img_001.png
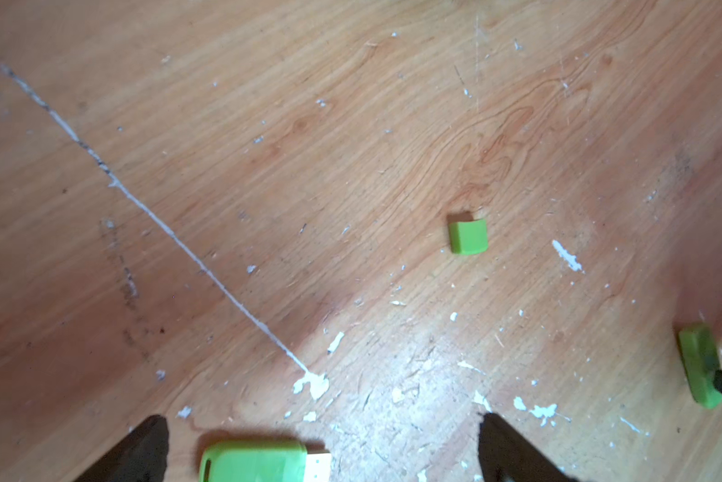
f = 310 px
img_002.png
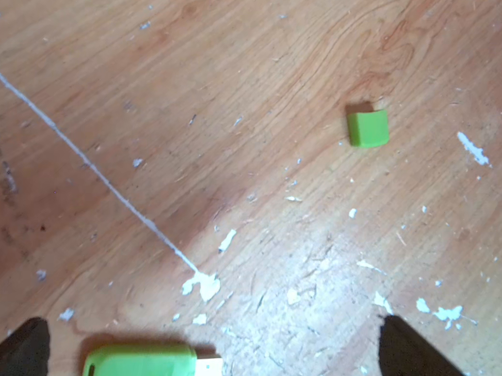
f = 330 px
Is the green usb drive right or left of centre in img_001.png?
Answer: left
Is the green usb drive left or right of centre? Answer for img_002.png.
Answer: left
